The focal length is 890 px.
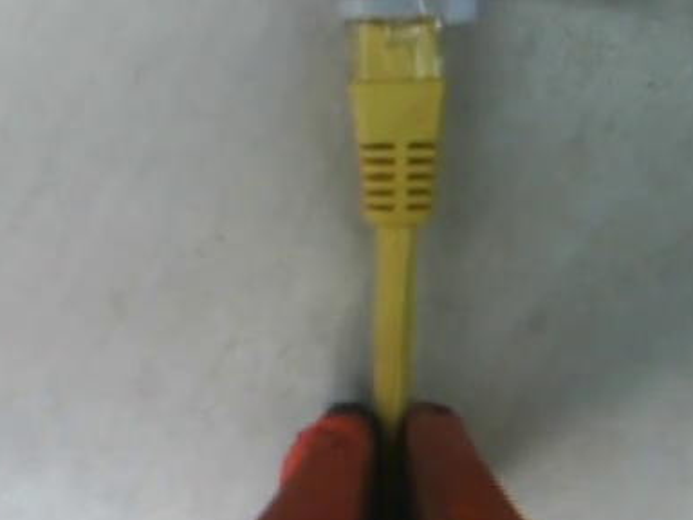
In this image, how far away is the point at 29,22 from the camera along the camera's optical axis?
0.388 feet

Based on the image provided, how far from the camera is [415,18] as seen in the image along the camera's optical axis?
9.4 cm

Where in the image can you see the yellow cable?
(392, 291)

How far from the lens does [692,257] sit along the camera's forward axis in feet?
0.402

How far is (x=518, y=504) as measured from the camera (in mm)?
126

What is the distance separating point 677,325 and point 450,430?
0.040 m

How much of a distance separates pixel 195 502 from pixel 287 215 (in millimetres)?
42

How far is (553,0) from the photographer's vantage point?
11.8 centimetres

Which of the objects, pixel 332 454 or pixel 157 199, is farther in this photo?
pixel 157 199

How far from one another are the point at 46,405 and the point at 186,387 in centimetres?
1.9

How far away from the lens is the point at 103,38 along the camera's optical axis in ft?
0.389

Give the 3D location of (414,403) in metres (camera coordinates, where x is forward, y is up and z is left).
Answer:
(0.119, -0.019, -0.009)

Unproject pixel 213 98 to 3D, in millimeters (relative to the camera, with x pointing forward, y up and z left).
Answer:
(119, 22, 18)

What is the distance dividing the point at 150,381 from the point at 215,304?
1.4 centimetres

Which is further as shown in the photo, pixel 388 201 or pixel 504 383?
pixel 504 383

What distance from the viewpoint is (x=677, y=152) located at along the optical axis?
0.121 m

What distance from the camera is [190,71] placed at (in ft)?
0.390
